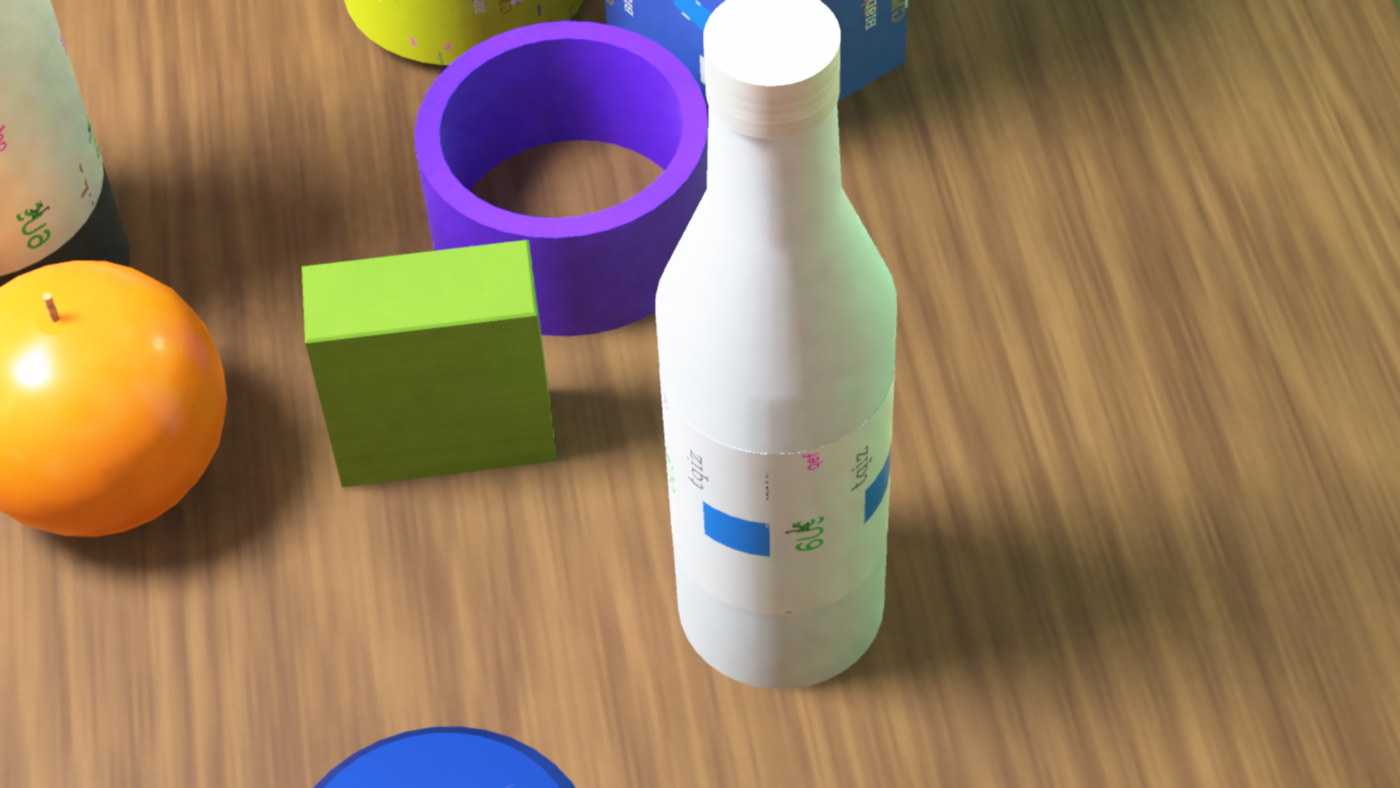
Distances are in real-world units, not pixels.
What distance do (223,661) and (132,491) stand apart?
5.6cm

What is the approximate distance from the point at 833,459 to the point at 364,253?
0.799 ft

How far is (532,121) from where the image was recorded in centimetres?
84.9

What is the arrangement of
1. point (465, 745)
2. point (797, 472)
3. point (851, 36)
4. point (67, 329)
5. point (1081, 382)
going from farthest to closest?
point (851, 36)
point (1081, 382)
point (67, 329)
point (797, 472)
point (465, 745)

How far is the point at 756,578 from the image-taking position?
686 millimetres

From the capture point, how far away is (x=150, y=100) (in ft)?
2.881

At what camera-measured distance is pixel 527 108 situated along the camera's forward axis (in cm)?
84.4

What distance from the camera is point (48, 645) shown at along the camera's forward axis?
29.44 inches

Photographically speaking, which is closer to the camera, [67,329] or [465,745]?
[465,745]

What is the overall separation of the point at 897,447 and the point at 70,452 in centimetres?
24.4

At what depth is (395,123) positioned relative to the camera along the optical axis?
86.8cm

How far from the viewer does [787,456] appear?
2.098 feet

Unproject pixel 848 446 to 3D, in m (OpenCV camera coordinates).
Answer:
(0.037, 0.013, 0.646)

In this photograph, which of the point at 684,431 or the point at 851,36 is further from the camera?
the point at 851,36

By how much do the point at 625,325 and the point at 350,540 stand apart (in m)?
0.113

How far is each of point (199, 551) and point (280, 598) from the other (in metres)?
0.031

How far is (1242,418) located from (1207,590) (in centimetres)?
6.4

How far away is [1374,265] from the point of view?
816mm

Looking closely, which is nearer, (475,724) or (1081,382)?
(475,724)

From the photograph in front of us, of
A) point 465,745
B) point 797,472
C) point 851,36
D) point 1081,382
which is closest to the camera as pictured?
point 465,745

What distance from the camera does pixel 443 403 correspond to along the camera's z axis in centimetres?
75.0

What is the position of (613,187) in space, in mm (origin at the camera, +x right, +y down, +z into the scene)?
(-29, -68, 847)

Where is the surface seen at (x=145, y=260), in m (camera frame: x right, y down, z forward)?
(-0.180, -0.043, 0.835)
